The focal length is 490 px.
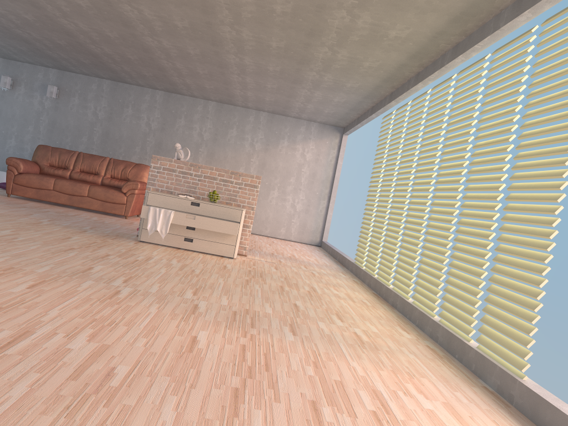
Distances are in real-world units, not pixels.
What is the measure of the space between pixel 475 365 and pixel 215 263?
3.04 metres

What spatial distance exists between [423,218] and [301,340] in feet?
6.56

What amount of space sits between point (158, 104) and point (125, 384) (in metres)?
8.57

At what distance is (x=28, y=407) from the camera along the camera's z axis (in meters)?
1.60

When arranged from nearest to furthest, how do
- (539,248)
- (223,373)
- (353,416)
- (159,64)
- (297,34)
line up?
(353,416), (223,373), (539,248), (297,34), (159,64)

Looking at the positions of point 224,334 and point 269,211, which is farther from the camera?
point 269,211

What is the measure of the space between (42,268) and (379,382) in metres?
2.50

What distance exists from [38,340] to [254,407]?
103 cm

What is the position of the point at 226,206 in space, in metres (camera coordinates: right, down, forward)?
(-0.69, -0.08, 5.85)

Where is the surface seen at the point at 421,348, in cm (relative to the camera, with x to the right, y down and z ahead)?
(94, 93, 336)

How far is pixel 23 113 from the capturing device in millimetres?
9649

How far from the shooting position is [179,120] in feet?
32.2

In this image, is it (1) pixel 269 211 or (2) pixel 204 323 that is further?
(1) pixel 269 211

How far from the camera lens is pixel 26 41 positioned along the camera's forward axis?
7650 millimetres

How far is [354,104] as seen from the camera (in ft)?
25.0

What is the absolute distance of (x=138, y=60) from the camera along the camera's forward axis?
24.6 ft

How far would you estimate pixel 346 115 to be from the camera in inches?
338

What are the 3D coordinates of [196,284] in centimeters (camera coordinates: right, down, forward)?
(-72, 59, 404)

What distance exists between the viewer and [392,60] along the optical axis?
518cm

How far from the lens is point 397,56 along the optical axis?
5025mm

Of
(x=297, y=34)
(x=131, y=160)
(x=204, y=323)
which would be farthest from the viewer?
(x=131, y=160)

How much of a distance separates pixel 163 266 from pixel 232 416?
289 centimetres

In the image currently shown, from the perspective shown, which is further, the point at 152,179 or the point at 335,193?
the point at 335,193
